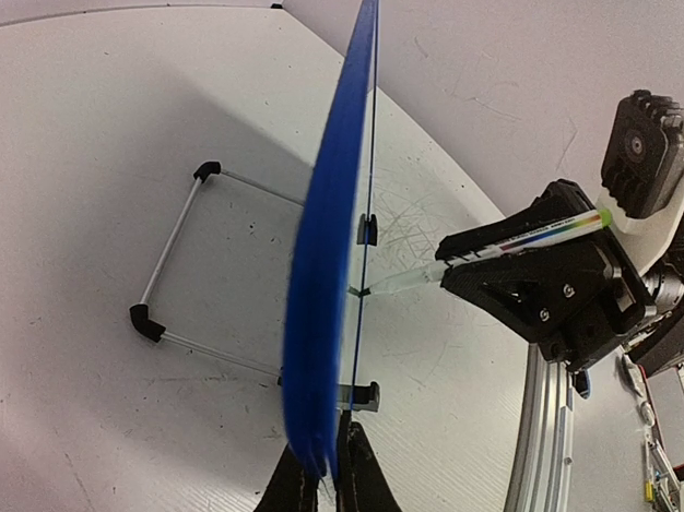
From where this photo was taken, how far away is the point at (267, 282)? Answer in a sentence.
In camera coordinates, the point at (267, 282) has a depth of 274 mm.
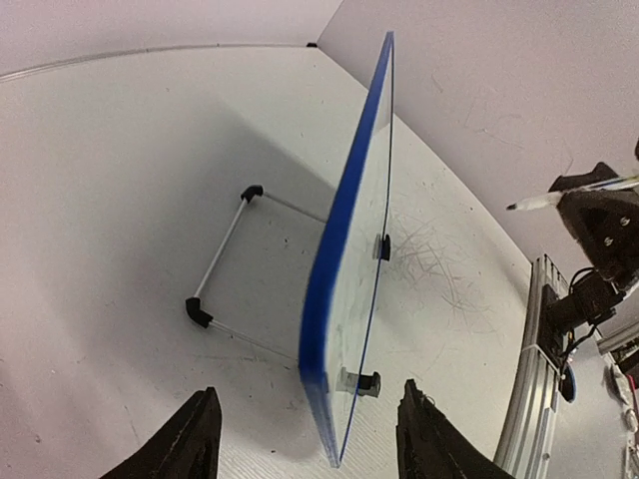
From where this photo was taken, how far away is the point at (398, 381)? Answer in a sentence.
In camera coordinates, the point at (398, 381) has a depth of 302 mm.
